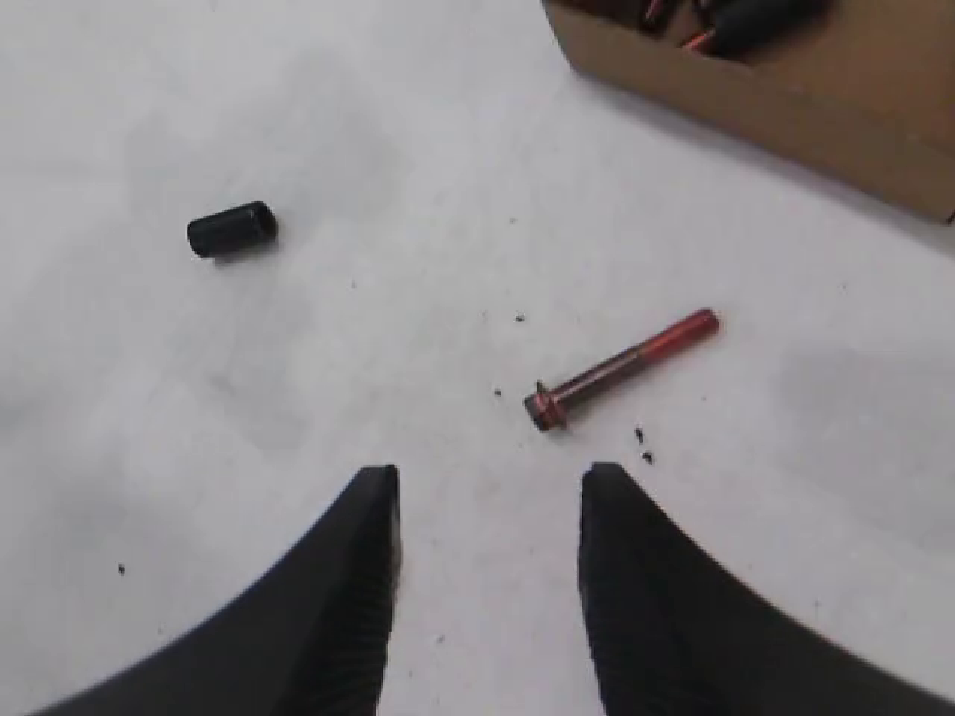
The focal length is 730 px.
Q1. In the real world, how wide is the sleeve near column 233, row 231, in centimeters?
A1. 1.8 centimeters

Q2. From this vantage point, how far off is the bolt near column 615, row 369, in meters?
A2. 0.264 meters

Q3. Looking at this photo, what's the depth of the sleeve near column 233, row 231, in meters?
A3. 0.314 meters

